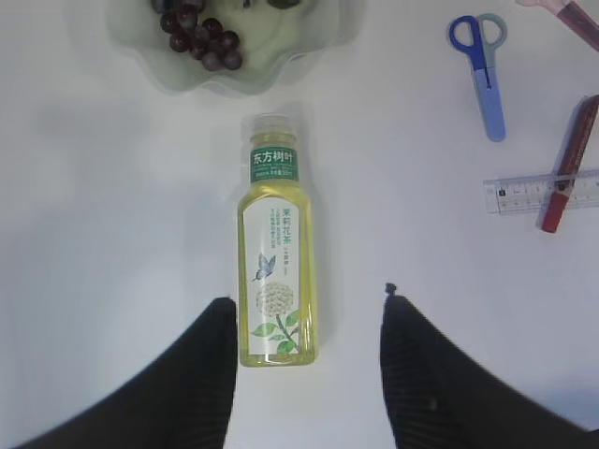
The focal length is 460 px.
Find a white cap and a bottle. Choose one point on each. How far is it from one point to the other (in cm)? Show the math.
White cap: pixel (267, 123), depth ≈ 39.2 cm
Bottle: pixel (277, 276), depth ≈ 35.3 cm
Offset in the image plane ≈ 12.5 cm
Depth offset = 39.2 − 35.3 = 3.9 cm
Straight-line distance = √(offset in the image plane² + depth offset²) = √(12.5² + 3.9²) = 13.1 cm
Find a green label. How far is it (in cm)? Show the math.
Location: (273, 163)
Edge pixels: (251, 165), (297, 163)
Size in the image = √((297 − 251)² + (165 − 163)²) = 46 px
Real size ≈ 3.9 cm
Distance from the camera = focal length × real size / size in the image = 460 × 3.9 / 46 = 39.0 cm
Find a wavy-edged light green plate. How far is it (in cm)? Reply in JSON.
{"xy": [275, 35], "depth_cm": 45.0}
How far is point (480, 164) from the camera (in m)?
0.419
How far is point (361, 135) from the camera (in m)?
0.431
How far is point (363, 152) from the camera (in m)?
0.428
